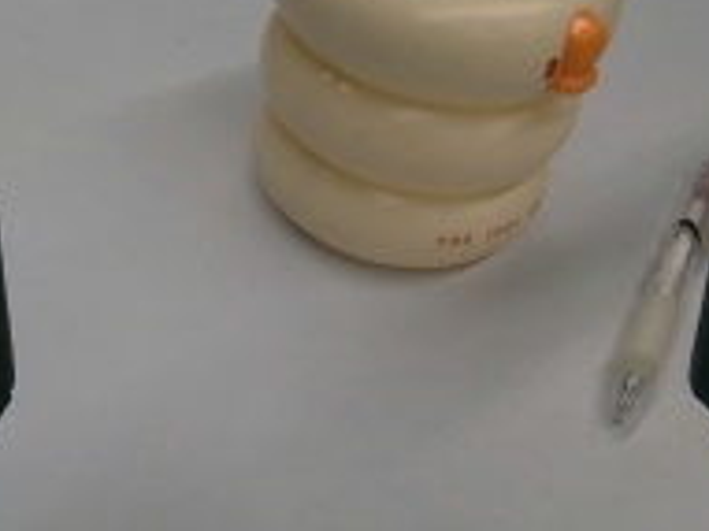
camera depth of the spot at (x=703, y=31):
423 mm
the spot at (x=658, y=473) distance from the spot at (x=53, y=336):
176 mm
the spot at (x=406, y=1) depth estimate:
203 mm
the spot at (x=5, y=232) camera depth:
252 mm
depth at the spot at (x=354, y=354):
242 mm
